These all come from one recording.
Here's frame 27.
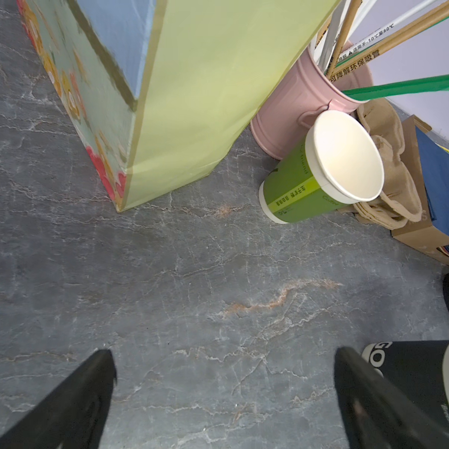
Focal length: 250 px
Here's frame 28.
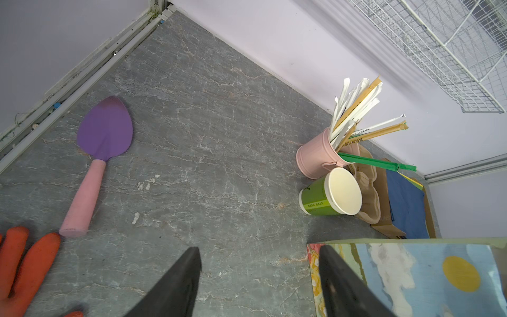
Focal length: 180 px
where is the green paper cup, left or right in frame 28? right
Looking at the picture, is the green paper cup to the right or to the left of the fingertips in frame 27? right
